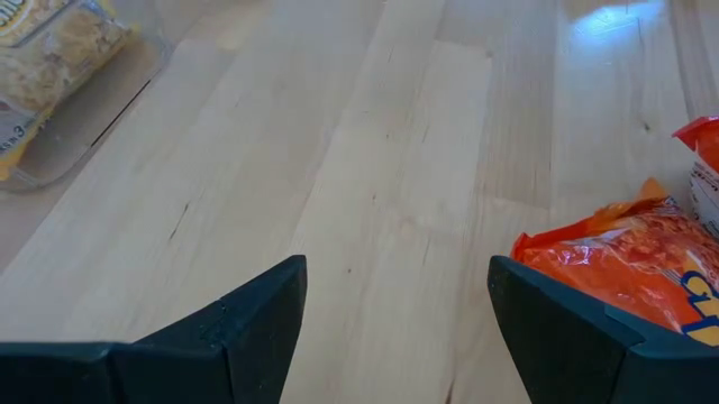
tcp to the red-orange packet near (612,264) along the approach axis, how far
4.4 cm
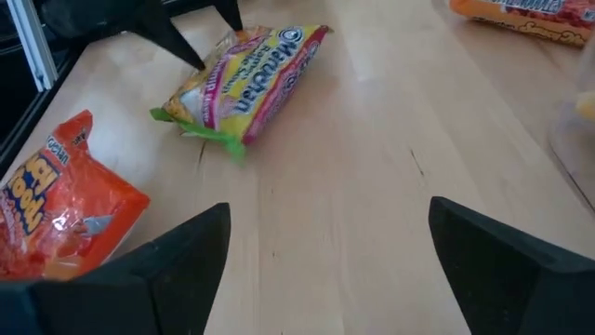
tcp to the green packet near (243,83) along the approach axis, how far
14.9 cm
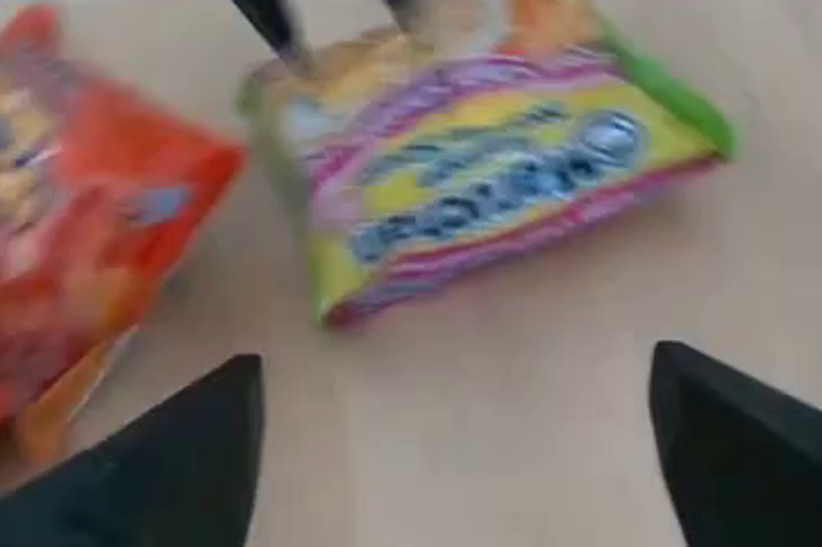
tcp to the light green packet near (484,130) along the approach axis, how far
14.0 cm
